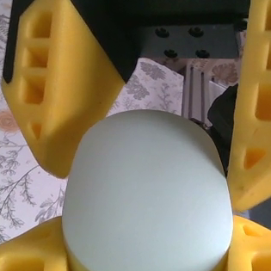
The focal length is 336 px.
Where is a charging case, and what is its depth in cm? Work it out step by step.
Pixel: (145, 208)
Endpoints: (62, 214), (231, 214)
Size in pixels = 231 - 62 = 169 px
Physical size ~ 3.8 cm
Distance = focal length * physical size / size in pixels = 336 * 3.8 / 169 = 7.6 cm
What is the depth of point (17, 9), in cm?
12.6
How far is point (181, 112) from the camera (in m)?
0.650
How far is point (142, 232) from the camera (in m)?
0.069
